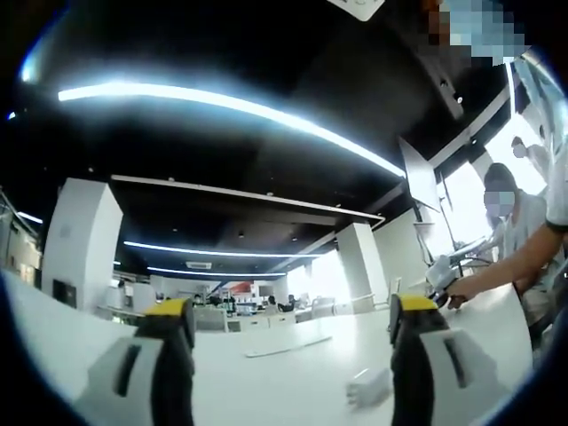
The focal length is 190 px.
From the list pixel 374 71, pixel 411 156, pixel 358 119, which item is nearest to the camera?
pixel 411 156

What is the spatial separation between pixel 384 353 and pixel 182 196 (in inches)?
138.06

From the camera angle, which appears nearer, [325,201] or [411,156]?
[411,156]

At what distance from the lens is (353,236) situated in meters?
4.414

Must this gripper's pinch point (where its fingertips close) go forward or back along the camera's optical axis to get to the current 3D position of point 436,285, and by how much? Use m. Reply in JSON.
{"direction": "forward", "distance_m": 0.200}

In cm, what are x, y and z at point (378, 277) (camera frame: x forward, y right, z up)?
(391.9, 218.4, -156.6)

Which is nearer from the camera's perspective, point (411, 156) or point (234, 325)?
point (411, 156)

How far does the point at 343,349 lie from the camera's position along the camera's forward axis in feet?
1.186

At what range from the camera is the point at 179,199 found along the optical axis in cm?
304.0

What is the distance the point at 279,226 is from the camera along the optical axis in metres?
4.576

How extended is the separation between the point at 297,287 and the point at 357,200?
425.3 cm

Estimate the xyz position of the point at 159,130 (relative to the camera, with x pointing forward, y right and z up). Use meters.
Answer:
(1.960, -1.776, 1.136)

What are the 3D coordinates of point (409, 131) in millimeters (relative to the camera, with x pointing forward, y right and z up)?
(2488, 2091, 1373)

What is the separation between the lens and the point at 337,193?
12.582 ft

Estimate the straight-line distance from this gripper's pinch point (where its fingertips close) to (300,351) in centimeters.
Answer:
45.1

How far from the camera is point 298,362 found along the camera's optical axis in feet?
1.060

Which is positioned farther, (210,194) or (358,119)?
(210,194)

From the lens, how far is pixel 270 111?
165.1 cm

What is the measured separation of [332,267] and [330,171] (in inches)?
159.32

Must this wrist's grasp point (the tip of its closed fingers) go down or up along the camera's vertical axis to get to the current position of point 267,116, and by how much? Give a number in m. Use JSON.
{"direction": "up", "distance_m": 1.005}

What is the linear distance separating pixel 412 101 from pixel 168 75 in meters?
3.274

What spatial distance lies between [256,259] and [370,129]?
529.8 centimetres

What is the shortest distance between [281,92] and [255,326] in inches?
114.03

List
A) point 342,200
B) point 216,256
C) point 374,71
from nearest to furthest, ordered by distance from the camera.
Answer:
point 374,71 < point 342,200 < point 216,256

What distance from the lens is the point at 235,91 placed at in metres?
1.804

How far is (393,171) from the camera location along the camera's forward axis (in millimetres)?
2784

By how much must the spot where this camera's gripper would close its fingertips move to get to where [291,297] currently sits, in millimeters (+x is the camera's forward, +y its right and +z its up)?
(4703, 116, -2332)
